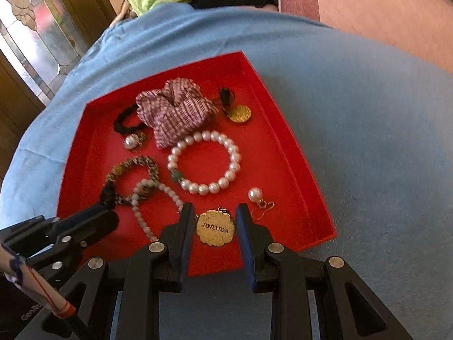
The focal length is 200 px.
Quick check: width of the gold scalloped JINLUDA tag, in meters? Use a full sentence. The gold scalloped JINLUDA tag is approximately 0.022 meters in width.
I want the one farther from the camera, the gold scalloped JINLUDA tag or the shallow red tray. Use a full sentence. Looking at the gold scalloped JINLUDA tag and the shallow red tray, the one further back is the shallow red tray.
